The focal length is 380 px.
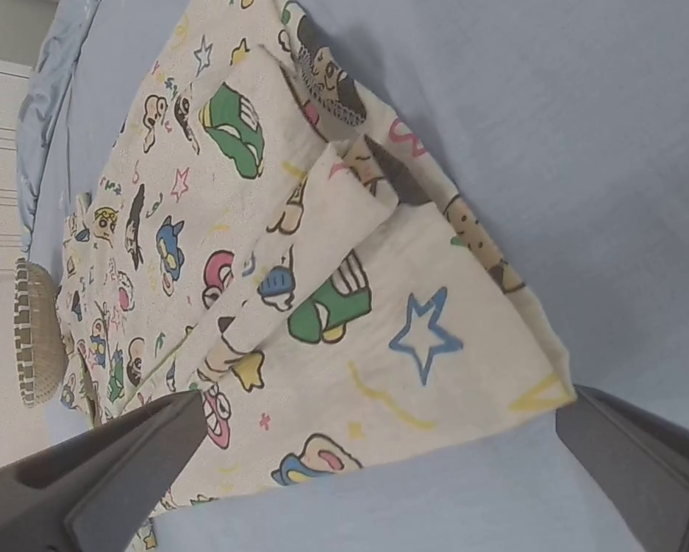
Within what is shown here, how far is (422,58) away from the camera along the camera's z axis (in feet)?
0.379

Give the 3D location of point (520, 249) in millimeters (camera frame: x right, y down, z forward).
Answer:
(50, -7, 101)

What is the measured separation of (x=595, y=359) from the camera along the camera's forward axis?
0.089 m

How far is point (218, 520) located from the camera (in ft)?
0.777

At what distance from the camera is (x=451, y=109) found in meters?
0.111

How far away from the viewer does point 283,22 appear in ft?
0.524

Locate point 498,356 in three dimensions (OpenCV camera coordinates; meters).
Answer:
(0.039, 0.021, 0.093)

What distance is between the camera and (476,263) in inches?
3.81

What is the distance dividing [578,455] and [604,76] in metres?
0.097

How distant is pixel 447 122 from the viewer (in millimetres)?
112

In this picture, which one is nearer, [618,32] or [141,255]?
[618,32]

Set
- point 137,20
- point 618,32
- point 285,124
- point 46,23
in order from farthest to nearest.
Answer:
point 46,23, point 137,20, point 285,124, point 618,32

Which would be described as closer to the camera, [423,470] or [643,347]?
[643,347]

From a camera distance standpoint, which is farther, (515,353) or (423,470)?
(423,470)

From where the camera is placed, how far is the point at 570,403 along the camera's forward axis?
84 mm

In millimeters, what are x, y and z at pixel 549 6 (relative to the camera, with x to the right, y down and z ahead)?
(61, -77, 85)

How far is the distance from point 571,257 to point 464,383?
1.74 inches

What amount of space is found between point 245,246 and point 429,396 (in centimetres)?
10.3

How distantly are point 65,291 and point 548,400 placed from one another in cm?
59.1

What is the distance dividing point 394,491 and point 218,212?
0.153m

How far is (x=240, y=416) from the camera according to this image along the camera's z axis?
0.599 feet

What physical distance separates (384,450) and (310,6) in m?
0.187

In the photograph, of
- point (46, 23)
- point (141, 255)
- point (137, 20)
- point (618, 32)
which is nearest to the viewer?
point (618, 32)
